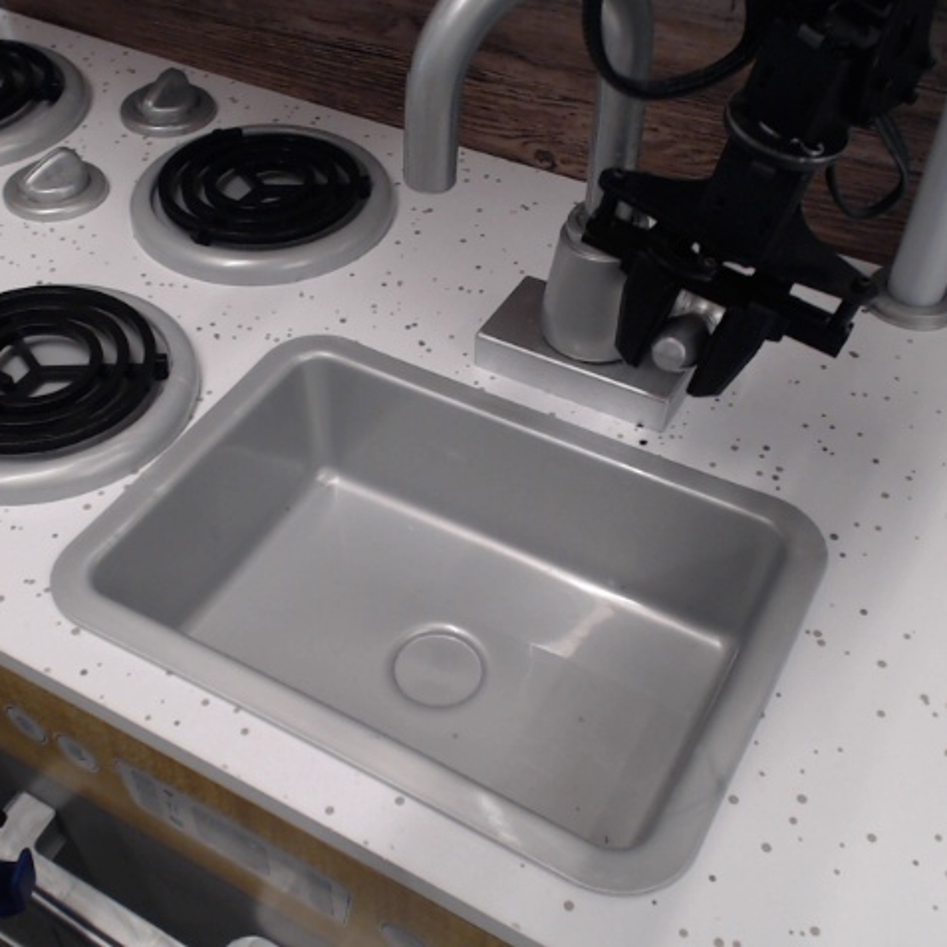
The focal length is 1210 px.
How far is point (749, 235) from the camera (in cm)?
40.4
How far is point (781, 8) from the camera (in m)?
0.359
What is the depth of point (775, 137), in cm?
37.6
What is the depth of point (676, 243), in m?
0.427
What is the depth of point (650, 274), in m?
0.429
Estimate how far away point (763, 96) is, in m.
0.373
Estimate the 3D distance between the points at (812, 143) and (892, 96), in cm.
2.8
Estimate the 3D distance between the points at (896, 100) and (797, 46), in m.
0.042
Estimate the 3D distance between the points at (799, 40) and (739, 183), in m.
0.051
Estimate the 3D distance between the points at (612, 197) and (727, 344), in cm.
6.7
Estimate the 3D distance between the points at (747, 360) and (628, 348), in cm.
4.6
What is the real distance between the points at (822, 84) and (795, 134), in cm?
1.8
